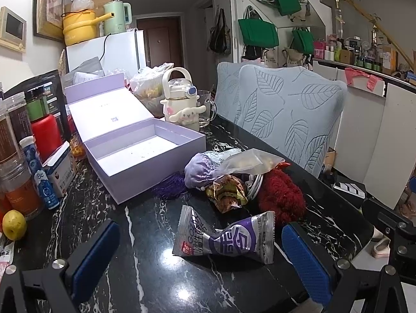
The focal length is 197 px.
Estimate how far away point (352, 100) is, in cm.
114.7
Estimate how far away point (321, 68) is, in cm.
136.3
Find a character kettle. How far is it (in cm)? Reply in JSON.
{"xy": [182, 101], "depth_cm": 48.7}
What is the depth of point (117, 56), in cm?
101.3
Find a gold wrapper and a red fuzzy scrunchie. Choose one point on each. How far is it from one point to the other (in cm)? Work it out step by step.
Gold wrapper: at (227, 193), depth: about 28.4 cm
Red fuzzy scrunchie: at (282, 193), depth: about 24.8 cm
Offset in the image plane: about 7.1 cm
Depth offset = 28.4 - 24.8 = 3.6 cm
Total distance = sqrt(offset in the image plane^2 + depth offset^2) = sqrt(7.1^2 + 3.6^2) = 8.0 cm
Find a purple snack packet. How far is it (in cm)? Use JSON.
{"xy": [225, 238], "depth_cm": 20.4}
